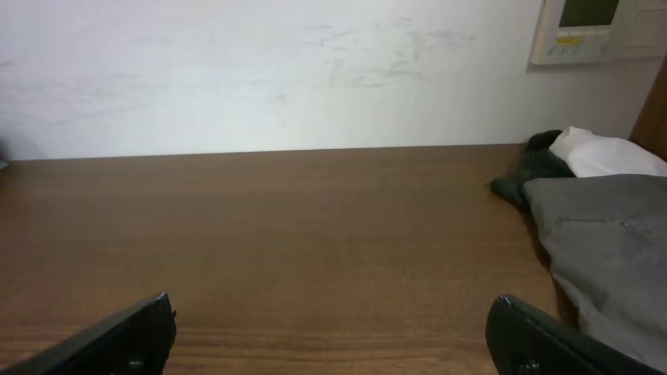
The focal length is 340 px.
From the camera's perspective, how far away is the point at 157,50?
54.4 centimetres

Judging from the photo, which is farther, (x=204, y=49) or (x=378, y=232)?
(x=204, y=49)

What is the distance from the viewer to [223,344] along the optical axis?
0.28 metres

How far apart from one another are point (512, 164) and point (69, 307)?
61.9cm

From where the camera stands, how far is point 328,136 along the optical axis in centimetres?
62.2

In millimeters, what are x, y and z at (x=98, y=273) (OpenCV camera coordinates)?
(-251, 94, 362)

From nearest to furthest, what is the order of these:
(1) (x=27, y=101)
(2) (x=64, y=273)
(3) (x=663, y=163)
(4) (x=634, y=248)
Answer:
(4) (x=634, y=248), (2) (x=64, y=273), (3) (x=663, y=163), (1) (x=27, y=101)

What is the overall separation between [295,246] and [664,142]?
65.4cm

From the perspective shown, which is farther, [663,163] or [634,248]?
[663,163]

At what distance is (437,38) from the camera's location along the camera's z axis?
538 mm

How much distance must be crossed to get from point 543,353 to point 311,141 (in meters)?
0.57

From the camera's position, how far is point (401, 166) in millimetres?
561

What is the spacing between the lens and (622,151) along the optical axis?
466 mm

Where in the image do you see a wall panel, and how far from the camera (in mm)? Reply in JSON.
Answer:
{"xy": [596, 29], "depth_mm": 526}

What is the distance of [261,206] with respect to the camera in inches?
18.46

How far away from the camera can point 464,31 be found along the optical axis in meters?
0.53

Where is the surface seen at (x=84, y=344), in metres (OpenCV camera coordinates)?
(-0.046, 0.030, 0.063)

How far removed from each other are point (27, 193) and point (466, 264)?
2.122ft
